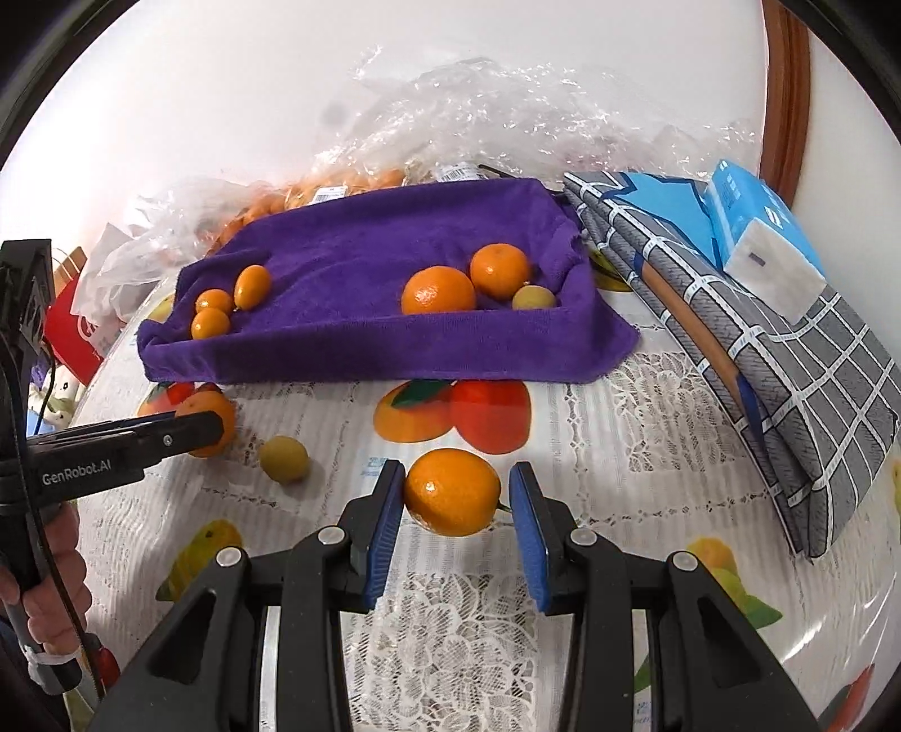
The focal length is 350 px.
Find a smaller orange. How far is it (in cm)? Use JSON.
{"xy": [451, 491], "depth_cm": 10.5}
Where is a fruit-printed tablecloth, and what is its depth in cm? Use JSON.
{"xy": [647, 450], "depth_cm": 15.2}
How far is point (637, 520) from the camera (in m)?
0.132
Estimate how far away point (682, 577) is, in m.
0.057
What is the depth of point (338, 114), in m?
0.348
